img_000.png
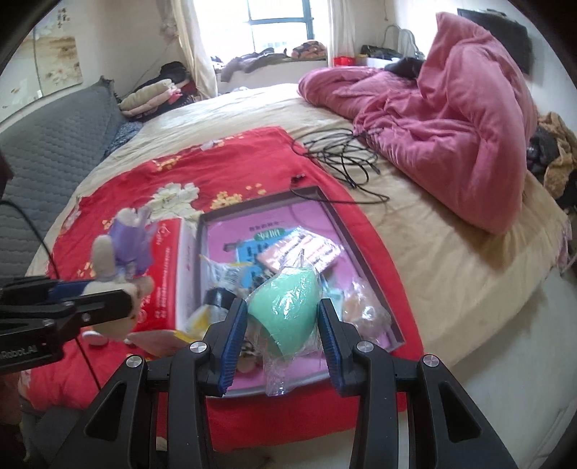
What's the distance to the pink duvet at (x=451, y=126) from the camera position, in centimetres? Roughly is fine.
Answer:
about 30 centimeters
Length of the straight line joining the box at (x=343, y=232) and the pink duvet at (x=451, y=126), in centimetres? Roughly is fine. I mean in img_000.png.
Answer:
about 32 centimeters
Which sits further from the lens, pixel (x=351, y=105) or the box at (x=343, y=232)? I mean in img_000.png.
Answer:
pixel (x=351, y=105)
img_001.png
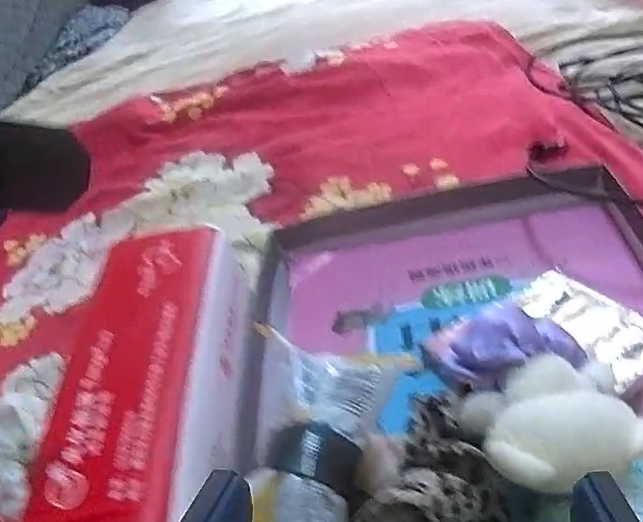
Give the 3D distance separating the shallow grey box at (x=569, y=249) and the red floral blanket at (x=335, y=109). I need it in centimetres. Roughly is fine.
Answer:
about 33 centimeters
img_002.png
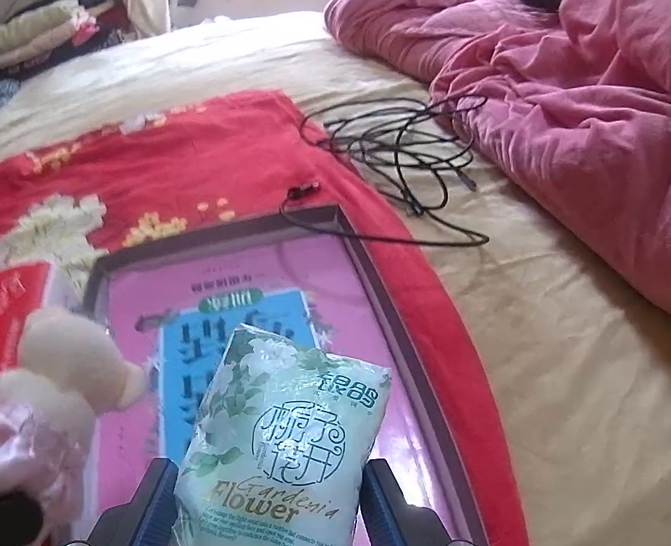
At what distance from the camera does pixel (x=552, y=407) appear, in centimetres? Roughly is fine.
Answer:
about 27 centimeters
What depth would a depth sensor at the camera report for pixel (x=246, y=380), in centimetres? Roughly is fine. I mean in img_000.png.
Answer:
about 22 centimeters
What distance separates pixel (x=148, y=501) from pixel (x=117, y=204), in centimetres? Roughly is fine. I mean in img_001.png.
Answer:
about 43 centimeters
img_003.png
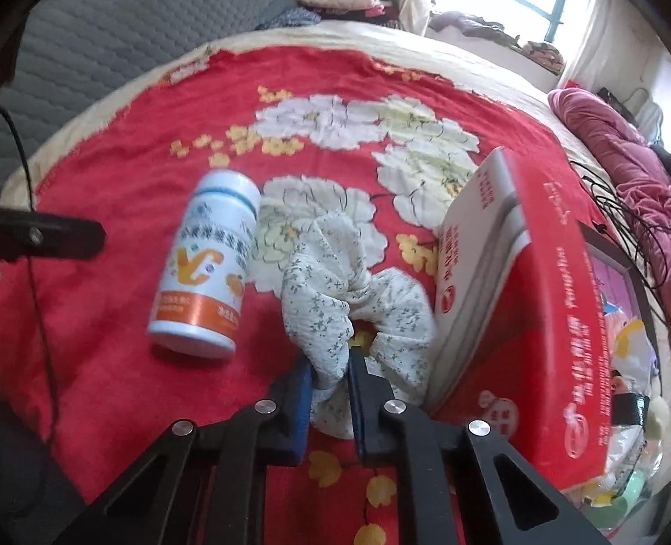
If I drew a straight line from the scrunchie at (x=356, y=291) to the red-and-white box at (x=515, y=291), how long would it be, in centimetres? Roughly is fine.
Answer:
about 7 centimeters
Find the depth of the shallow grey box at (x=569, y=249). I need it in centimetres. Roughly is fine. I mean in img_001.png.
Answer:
about 33 centimeters
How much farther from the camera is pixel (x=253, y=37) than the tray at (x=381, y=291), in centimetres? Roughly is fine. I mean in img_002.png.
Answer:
about 91 centimeters
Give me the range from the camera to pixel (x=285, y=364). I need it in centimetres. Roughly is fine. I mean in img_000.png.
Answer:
about 11 centimeters
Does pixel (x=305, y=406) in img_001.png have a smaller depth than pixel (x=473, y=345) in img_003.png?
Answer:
nope
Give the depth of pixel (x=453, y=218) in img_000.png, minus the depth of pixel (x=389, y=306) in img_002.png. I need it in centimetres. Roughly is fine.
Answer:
5 centimeters
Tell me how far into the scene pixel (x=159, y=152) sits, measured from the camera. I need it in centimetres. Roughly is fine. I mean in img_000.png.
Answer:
about 76 centimeters
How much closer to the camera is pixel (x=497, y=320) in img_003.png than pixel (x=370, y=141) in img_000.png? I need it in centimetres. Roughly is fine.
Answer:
45 centimeters
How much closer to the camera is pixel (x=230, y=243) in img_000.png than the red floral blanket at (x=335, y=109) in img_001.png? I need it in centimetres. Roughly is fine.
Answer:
23 centimeters
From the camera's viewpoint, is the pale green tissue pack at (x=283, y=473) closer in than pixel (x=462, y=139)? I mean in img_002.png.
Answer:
yep
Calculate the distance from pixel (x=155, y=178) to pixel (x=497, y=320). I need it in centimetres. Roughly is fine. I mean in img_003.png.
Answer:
about 28 centimeters
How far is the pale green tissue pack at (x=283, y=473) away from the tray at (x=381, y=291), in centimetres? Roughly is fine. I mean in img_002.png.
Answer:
about 22 centimeters
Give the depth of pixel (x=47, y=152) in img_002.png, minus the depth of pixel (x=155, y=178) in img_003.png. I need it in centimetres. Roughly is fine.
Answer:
42 centimeters
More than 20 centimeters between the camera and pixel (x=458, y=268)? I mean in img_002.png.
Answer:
yep
